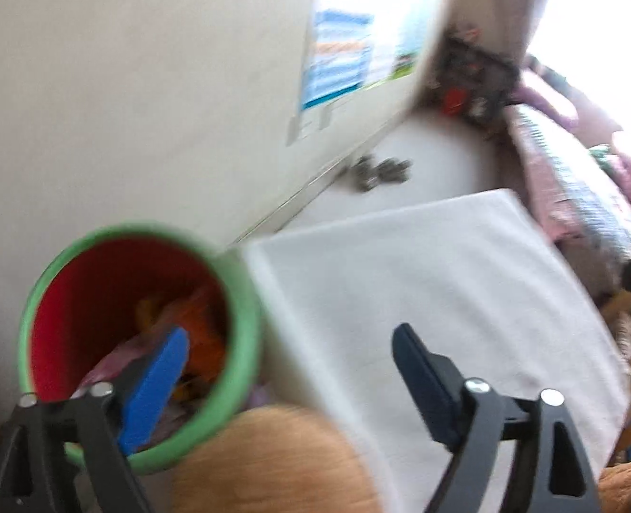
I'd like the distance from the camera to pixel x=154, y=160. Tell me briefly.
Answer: Close to 406 millimetres.
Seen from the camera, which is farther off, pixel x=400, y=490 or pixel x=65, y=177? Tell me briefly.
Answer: pixel x=65, y=177
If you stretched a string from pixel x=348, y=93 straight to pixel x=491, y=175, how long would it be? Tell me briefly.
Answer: About 1234 millimetres apart.
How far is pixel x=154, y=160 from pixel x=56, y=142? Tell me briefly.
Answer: Straight line: 181 millimetres.
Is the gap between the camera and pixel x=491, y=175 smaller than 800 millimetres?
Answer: No.
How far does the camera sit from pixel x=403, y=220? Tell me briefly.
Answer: It's 395 millimetres away.
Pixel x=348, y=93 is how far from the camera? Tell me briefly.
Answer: 901 millimetres.
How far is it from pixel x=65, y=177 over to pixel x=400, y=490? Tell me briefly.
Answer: Looks like 513 millimetres.
